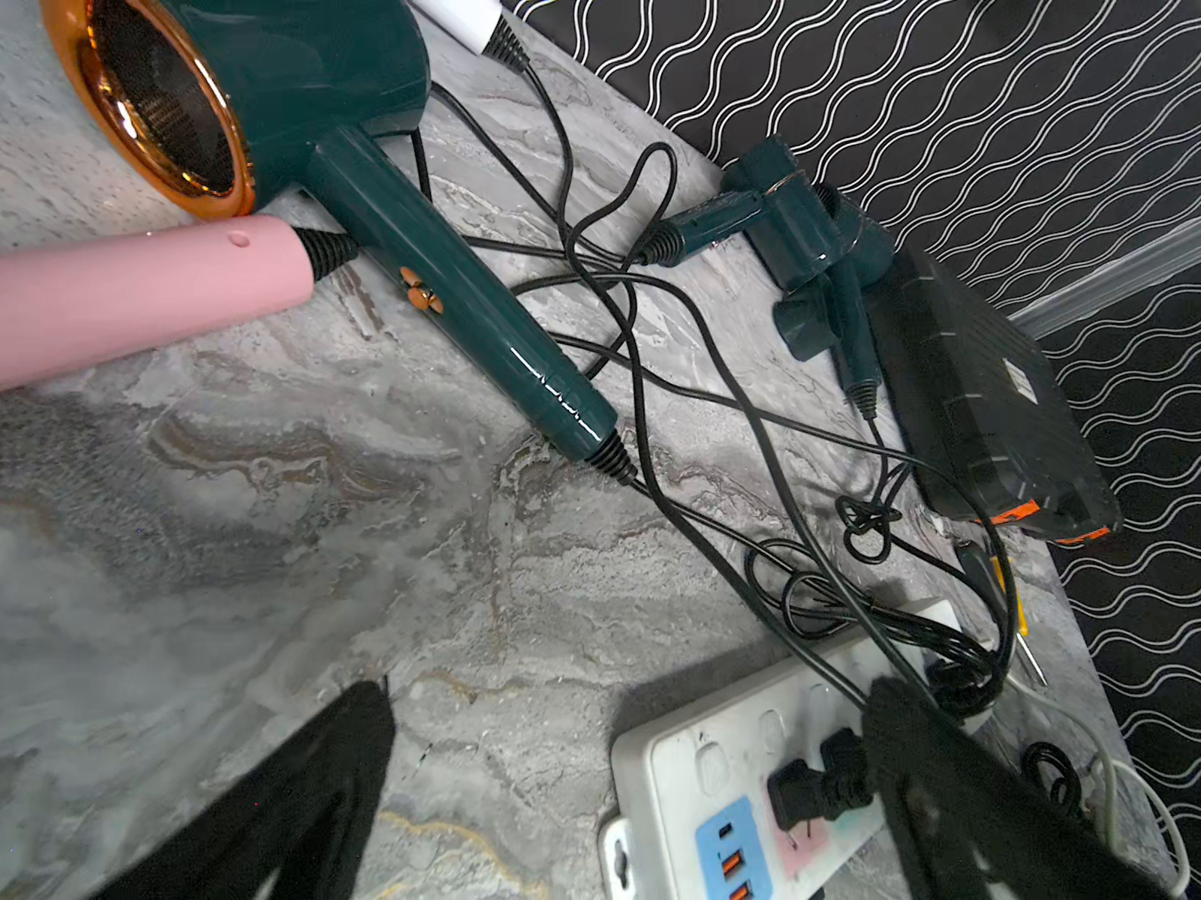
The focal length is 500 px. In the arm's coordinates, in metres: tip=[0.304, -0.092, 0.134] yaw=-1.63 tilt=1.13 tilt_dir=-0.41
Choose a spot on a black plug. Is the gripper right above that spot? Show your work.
Black plug: pixel (805, 792)
Spot straight below the gripper: (428, 730)
Offset right in the picture: about 0.159 m
Offset up in the picture: about -0.021 m
Picture right, in the arm's axes = (cos(yaw), sin(yaw)) = (cos(-1.63), sin(-1.63)) = (-0.059, -0.998)
Picture up, in the arm's axes = (-sin(yaw), cos(yaw)) = (0.998, -0.059)
Move = offset right * picture right + offset up * picture up = 0.159 * (-0.059, -0.998) + (-0.021) * (0.998, -0.059) = (-0.030, -0.157) m
Goal = tip + move = (0.304, -0.092) + (-0.030, -0.157) = (0.274, -0.249) m
Length of the move = sqrt((-0.030)^2 + (-0.157)^2) = 0.160 m
Lined up (within 0.02 m)? 0.160 >= 0.02, so no
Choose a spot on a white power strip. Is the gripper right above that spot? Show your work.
White power strip: pixel (695, 763)
Spot straight below the gripper: (428, 730)
Offset right in the picture: about 0.100 m
Offset up in the picture: about -0.010 m
Picture right, in the arm's axes = (cos(yaw), sin(yaw)) = (cos(-1.63), sin(-1.63)) = (-0.059, -0.998)
Picture up, in the arm's axes = (-sin(yaw), cos(yaw)) = (0.998, -0.059)
Move = offset right * picture right + offset up * picture up = 0.100 * (-0.059, -0.998) + (-0.010) * (0.998, -0.059) = (-0.016, -0.099) m
Goal = tip + move = (0.304, -0.092) + (-0.016, -0.099) = (0.288, -0.191) m
Length of the move = sqrt((-0.016)^2 + (-0.099)^2) = 0.100 m
Lined up (within 0.02 m)? 0.100 >= 0.02, so no
